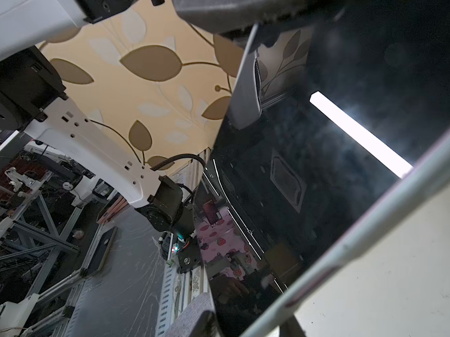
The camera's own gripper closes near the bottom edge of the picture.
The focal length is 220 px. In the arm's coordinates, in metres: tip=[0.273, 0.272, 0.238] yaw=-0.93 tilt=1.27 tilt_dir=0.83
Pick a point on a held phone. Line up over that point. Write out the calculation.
Held phone: at (316, 173)
Spot straight below the gripper: (243, 322)
Offset right in the image ≈ 0.050 m
Offset up in the image ≈ 0.013 m
Image right, in the arm's axes = (cos(yaw), sin(yaw)) = (cos(-0.93), sin(-0.93)) = (0.598, -0.802)
Image up, in the arm's axes = (-sin(yaw), cos(yaw)) = (0.802, 0.598)
Move = offset right × image right + offset up × image up = 0.050 × (0.598, -0.802) + 0.013 × (0.802, 0.598) = (0.040, -0.032) m
New position = tip + move = (0.273, 0.272) + (0.040, -0.032) = (0.313, 0.240) m
Length of the move = √(0.040² + (-0.032)²) = 0.051 m
Lined up to begin with (within 0.02 m)? 0.051 ≥ 0.02, so no
